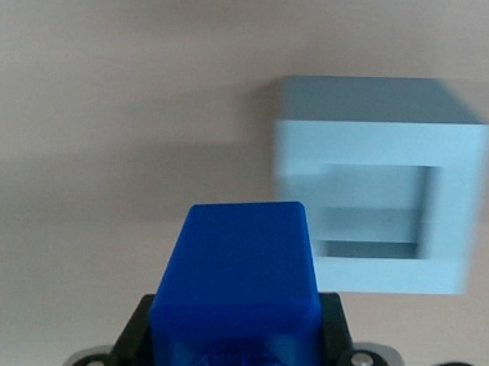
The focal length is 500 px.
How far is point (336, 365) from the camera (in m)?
0.108
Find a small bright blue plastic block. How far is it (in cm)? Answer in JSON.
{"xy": [234, 311], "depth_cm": 13.1}
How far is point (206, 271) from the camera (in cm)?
14.9
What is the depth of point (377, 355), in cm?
10.6
